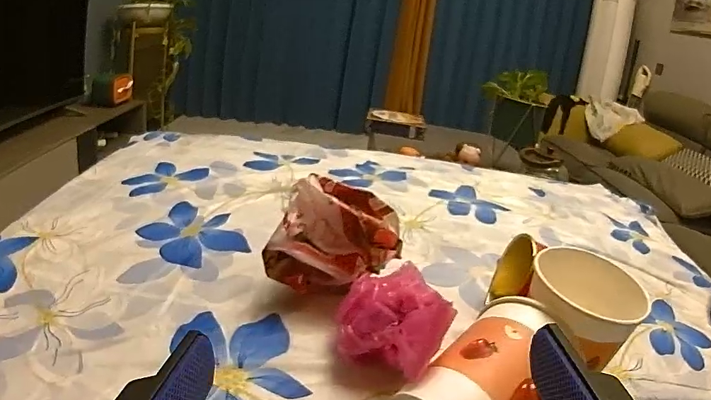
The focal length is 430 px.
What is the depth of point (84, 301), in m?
0.242
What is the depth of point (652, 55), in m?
2.697
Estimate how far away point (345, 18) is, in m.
2.971
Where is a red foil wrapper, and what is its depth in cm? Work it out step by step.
Position in the image: (336, 233)
Edge pixels: (314, 290), (360, 189)
Size in pixels = sqrt((360 - 314)^2 + (290 - 189)^2) = 111 px
True size ≈ 7.6 cm
Distance from the camera = focal length * true size / size in pixels = 430 * 7.6 / 111 = 29.4 cm
